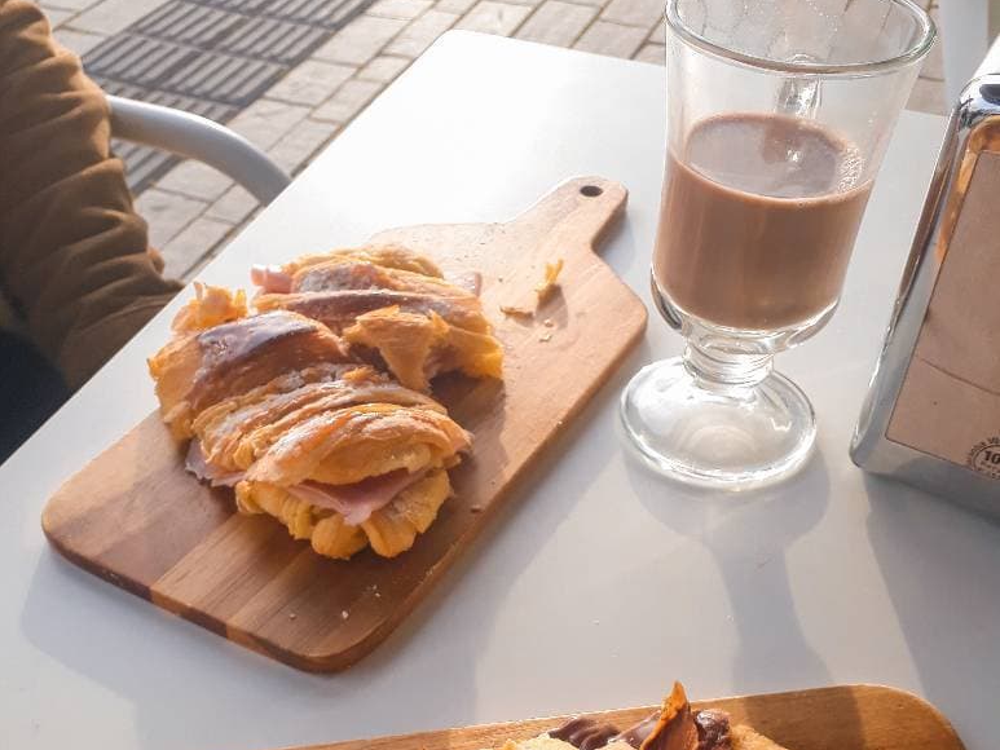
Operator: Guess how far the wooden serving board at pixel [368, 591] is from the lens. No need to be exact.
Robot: 49 cm
